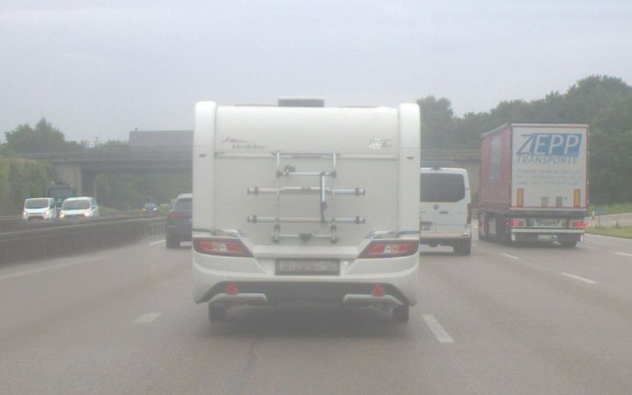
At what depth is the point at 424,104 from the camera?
79.4 feet

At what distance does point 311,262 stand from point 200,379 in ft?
16.6

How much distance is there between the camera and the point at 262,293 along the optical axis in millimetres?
23968

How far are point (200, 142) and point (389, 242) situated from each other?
216 centimetres

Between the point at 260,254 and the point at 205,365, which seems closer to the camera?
the point at 205,365

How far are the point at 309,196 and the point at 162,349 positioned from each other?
7.52 ft

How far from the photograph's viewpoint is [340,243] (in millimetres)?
24052

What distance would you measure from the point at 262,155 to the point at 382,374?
4.75 metres

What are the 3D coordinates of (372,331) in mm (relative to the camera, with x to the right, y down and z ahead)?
(629, 1473, 26183)

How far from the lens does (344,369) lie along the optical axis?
2029cm

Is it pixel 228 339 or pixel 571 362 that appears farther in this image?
pixel 228 339

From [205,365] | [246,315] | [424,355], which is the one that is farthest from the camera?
[246,315]

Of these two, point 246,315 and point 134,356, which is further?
point 246,315

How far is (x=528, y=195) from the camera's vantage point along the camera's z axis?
7414 cm

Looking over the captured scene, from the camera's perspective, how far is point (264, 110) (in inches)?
952

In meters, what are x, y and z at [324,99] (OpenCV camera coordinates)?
(0.09, -1.00, 24.36)

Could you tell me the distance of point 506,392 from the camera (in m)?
18.2

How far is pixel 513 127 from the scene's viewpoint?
245 ft

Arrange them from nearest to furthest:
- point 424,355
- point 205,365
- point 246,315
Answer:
point 205,365 < point 424,355 < point 246,315

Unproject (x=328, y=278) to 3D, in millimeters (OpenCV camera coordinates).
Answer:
(127, 821, 23975)

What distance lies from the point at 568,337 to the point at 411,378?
629 cm

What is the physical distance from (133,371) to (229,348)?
11.1 feet

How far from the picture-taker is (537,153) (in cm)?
7415
